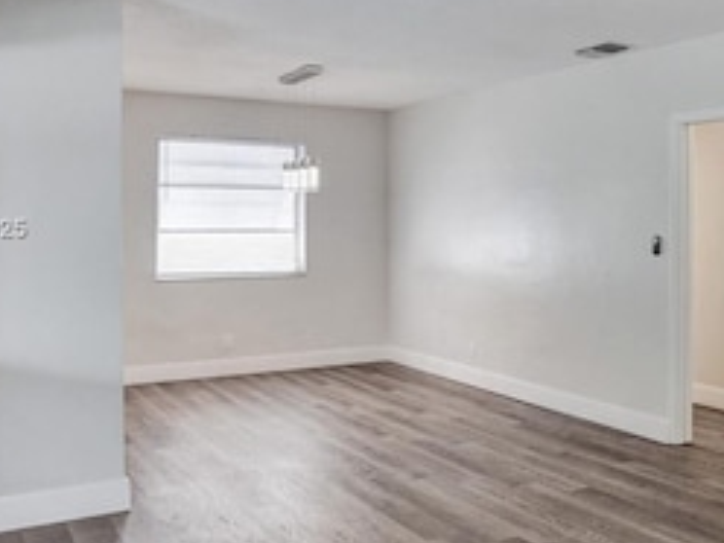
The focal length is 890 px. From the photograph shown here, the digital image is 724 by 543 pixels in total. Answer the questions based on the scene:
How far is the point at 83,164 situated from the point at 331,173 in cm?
429

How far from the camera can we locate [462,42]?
5.39 meters

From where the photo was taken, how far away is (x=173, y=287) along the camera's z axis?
323 inches

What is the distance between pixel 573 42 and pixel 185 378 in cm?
458

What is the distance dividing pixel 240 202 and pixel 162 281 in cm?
94

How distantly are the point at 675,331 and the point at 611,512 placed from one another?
157cm

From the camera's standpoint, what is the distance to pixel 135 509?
15.3 ft

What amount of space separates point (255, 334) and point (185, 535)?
4.25m

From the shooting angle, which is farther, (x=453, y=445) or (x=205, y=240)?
(x=205, y=240)

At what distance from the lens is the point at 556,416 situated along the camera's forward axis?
20.4 ft

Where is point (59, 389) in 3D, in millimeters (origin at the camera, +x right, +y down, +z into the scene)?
(-1302, 527, 4559)

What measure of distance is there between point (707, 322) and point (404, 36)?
3118 millimetres

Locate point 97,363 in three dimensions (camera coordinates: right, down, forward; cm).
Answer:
(-116, 42, 460)

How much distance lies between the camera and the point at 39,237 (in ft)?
14.7

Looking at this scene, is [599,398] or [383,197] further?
[383,197]

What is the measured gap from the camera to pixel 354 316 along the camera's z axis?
28.9 ft

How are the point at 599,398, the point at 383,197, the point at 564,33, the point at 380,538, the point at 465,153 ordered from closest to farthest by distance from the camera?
the point at 380,538 → the point at 564,33 → the point at 599,398 → the point at 465,153 → the point at 383,197

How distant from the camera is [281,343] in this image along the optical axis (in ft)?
28.0

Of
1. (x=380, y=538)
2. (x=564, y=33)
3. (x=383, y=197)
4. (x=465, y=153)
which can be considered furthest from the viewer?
(x=383, y=197)

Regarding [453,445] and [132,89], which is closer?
[453,445]

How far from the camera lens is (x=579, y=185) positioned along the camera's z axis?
607 cm

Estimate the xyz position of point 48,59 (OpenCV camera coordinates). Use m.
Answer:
(-1.35, -0.97, 4.47)

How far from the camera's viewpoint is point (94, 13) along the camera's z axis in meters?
4.51
